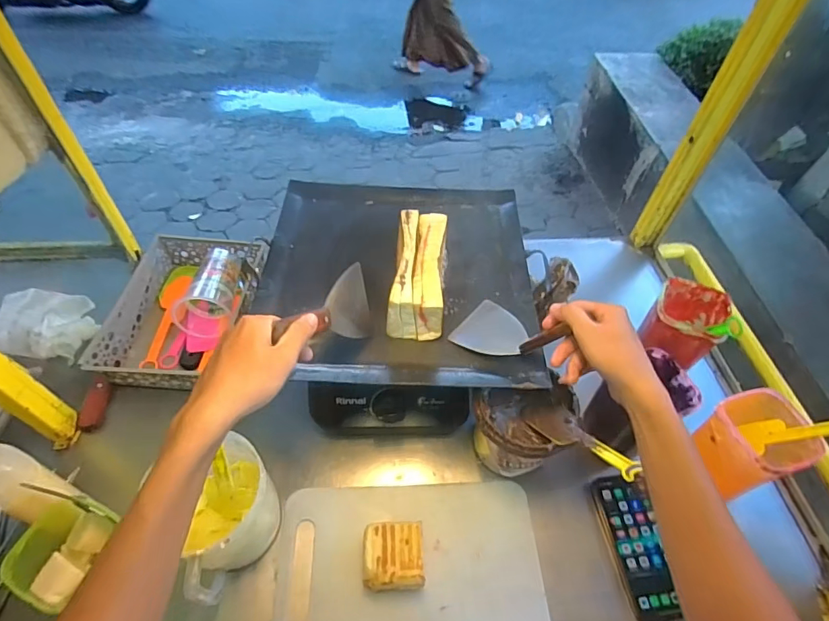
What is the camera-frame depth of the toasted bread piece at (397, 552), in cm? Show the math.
Edges: (393, 521), (393, 590)
Actual span across the view ~ 8.3 cm
Span in pixels = 590 - 521 = 69 px
Focal length ~ 460 px
Distance from the camera = focal length * actual span / span in pixels = 460 * 8.3 / 69 = 55.3 cm
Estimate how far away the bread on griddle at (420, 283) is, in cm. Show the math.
Edges: (421, 213), (414, 340)
Actual span across the view ~ 17.6 cm
Span in pixels = sqrt((421 - 414)**2 + (340 - 213)**2) = 127 px
Distance from the camera = focal length * actual span / span in pixels = 460 * 17.6 / 127 = 63.7 cm
